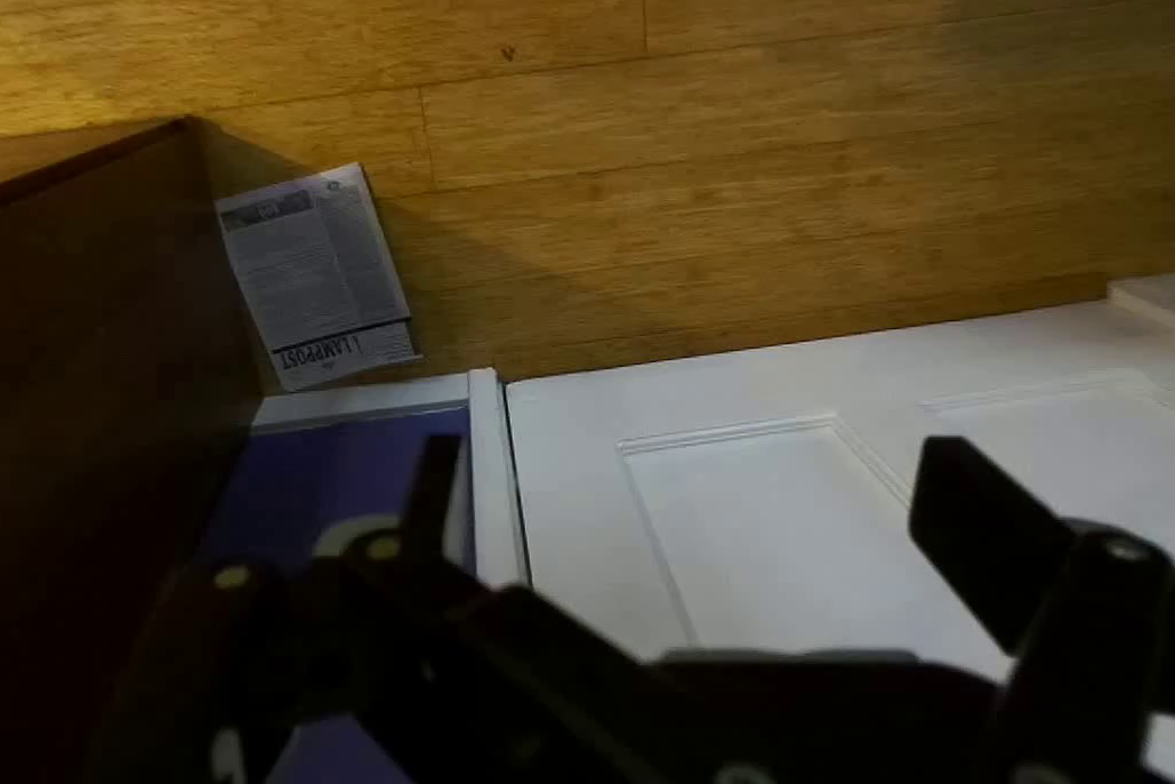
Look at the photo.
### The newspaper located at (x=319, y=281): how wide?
8 inches.

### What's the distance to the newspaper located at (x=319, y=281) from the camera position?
45 inches.

